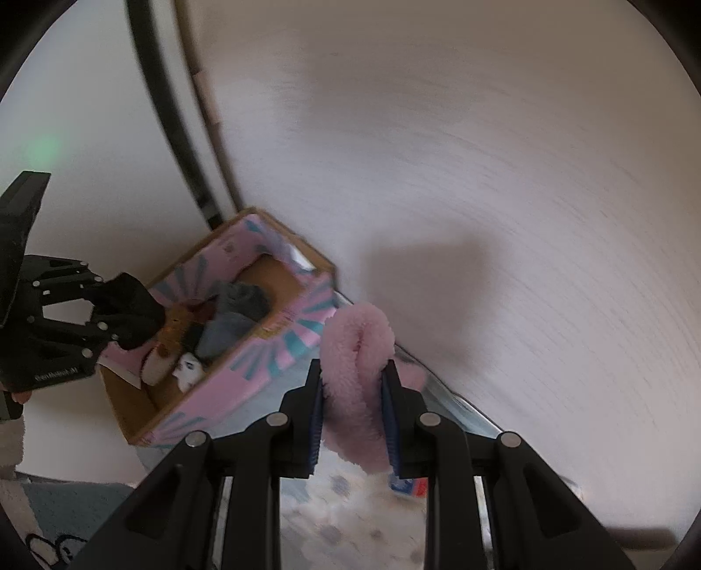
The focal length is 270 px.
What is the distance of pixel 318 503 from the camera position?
23.9 centimetres

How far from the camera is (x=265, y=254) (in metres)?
0.408

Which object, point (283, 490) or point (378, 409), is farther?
point (283, 490)

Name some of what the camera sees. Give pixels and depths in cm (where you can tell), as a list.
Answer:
- black sock (132, 303)
- fluffy pink sock (357, 347): 11.4 cm
- white wall (482, 176)
- box (246, 364): 26.1 cm

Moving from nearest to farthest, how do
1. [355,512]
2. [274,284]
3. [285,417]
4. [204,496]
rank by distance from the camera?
[204,496] → [285,417] → [355,512] → [274,284]

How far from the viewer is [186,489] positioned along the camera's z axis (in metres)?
0.043

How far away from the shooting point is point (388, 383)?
0.318 feet

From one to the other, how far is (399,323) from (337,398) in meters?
0.179

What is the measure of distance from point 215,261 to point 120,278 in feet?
0.457

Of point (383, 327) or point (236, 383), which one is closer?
point (383, 327)

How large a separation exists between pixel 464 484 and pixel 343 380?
0.064m

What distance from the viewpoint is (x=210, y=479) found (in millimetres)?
56

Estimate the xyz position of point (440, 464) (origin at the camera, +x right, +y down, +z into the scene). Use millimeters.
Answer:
(23, 43, 55)

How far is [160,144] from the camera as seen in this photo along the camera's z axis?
0.223 metres

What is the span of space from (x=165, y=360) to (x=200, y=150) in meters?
0.286

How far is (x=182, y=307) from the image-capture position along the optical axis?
0.330m

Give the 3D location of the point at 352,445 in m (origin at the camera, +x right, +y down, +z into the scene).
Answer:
(0.002, 0.065, 0.102)

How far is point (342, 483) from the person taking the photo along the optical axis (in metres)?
0.252
